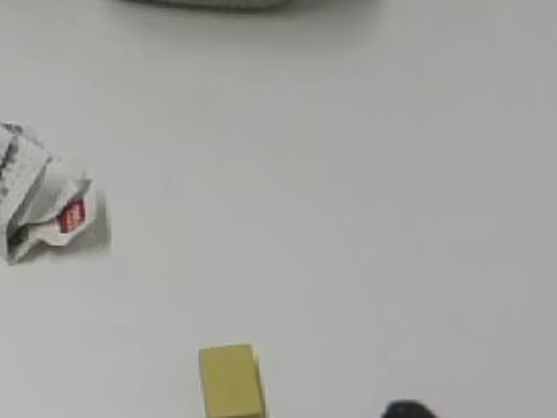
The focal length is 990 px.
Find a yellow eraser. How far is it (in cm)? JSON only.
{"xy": [227, 370], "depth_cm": 38.1}
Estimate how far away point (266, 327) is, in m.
0.41
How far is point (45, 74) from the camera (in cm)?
50.4
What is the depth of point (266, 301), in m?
0.41
